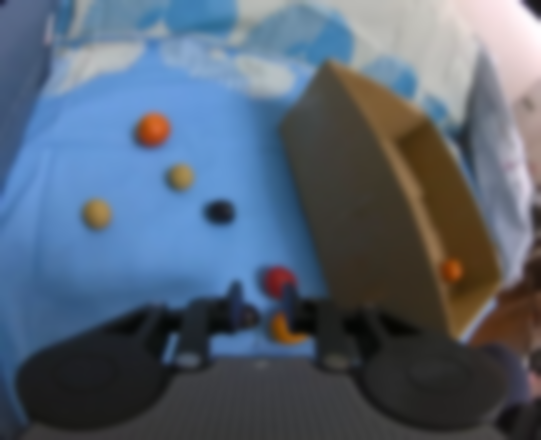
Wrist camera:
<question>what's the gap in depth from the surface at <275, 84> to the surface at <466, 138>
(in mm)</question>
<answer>455mm</answer>
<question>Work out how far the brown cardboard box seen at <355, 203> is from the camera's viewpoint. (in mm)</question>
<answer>240mm</answer>
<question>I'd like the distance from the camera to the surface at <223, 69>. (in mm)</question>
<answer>364mm</answer>
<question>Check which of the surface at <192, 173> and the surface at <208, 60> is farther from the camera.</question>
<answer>The surface at <208, 60></answer>
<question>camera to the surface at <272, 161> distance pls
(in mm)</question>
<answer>327mm</answer>
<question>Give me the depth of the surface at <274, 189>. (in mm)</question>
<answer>308mm</answer>
